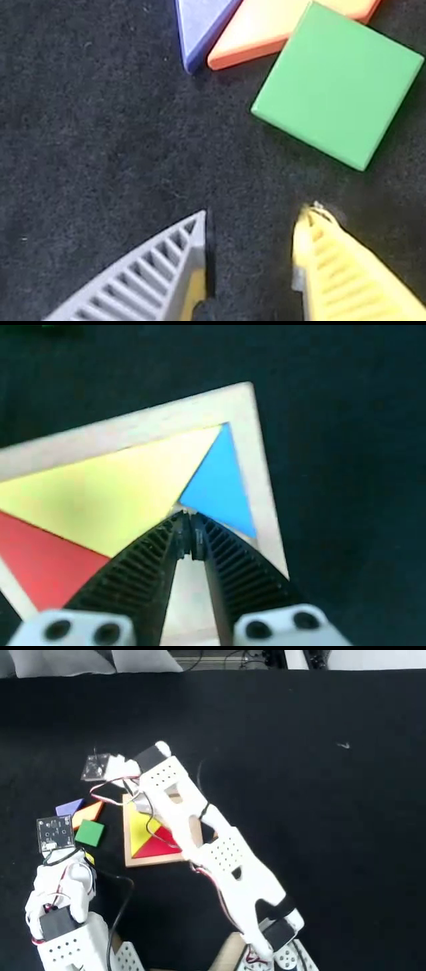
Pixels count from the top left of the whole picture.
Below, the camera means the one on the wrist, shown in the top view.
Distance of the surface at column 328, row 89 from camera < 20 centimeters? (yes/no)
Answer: Yes.
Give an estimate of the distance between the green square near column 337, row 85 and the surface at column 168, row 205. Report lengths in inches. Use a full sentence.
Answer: The estimated distance from the surface at column 168, row 205 to the green square near column 337, row 85 is 2.3 inches.
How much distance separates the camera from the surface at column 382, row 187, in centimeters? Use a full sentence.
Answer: The range from the camera to the surface at column 382, row 187 is 14.9 centimeters.
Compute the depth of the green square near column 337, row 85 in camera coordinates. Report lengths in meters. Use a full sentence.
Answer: The green square near column 337, row 85 appears at a camera distance of 0.143 meters.
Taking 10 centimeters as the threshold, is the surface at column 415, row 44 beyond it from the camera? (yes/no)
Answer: Yes.
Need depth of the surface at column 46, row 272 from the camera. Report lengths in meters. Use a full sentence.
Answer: The depth of the surface at column 46, row 272 is 0.161 meters.
